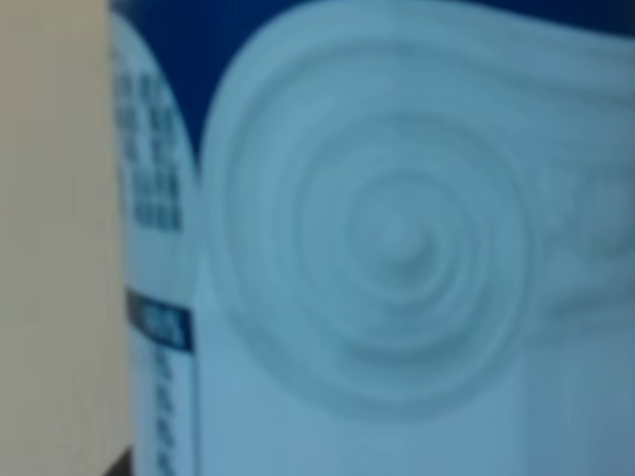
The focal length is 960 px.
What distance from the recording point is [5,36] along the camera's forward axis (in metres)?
0.241

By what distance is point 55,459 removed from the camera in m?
0.229

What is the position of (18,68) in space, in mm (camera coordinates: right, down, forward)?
(-73, -42, 239)

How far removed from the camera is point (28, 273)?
0.234 meters

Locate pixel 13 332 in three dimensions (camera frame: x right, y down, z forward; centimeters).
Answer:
(-7.2, 2.2, 23.3)

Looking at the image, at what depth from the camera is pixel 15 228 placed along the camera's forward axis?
0.773 ft

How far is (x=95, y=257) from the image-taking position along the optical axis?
23.3 centimetres

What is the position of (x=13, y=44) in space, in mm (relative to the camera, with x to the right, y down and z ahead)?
(-75, -48, 240)

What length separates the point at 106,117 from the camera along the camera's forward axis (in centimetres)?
23.6

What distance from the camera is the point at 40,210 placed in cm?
23.5

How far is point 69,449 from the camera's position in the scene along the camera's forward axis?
0.751ft

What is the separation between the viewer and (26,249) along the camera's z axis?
235 mm
